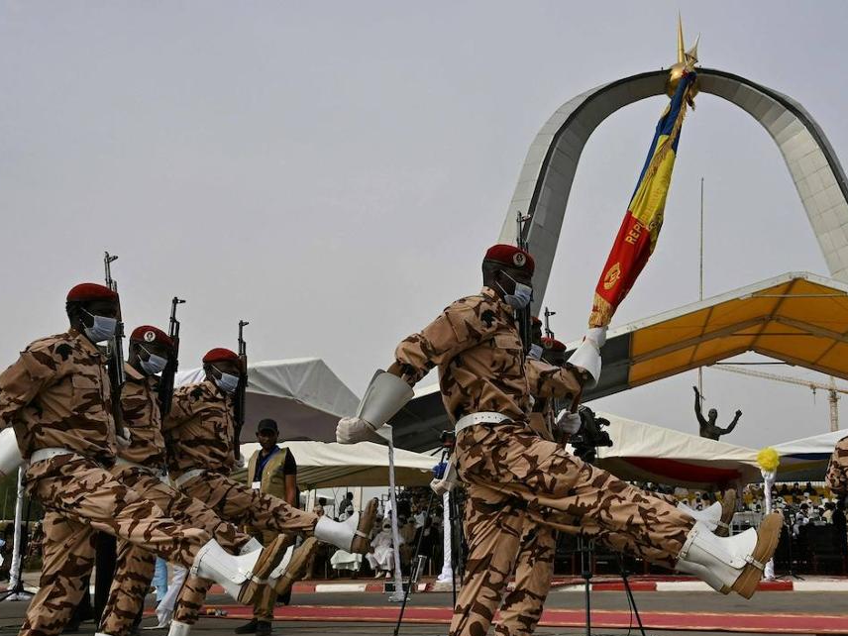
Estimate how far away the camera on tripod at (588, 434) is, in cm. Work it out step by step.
Edges: (588, 406), (588, 462)
Actual size ~ 35.0 cm
Size in the image = 462 - 406 = 56 px
Focal length ~ 860 px
Distance from the camera = focal length * actual size / size in the image = 860 * 35.0 / 56 = 537.5 cm
